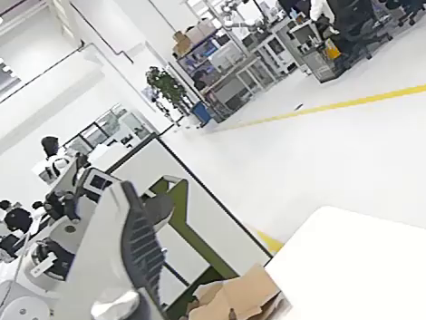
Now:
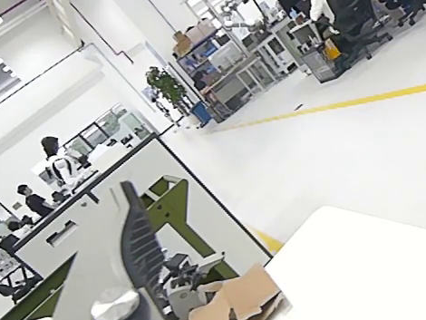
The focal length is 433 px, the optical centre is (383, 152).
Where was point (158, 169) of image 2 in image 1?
[158, 169]
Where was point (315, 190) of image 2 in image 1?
[316, 190]
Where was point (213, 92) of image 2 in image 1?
[213, 92]
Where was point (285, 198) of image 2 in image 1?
[285, 199]
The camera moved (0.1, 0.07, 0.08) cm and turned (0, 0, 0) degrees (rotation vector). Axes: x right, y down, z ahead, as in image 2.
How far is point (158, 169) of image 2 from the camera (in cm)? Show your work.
Match in image 1: (158, 169)
Lens distortion: too large to triangulate
Estimated depth ≈ 151.1 cm
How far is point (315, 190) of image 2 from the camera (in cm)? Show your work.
Match in image 1: (316, 190)
Lens distortion: small
Without the rotation = (316, 190) rotated by (0, 0, 0) degrees = (316, 190)
Shift in x = 316 − 315 = 1 px, too small to triangulate
Estimated depth ≈ 226.5 cm
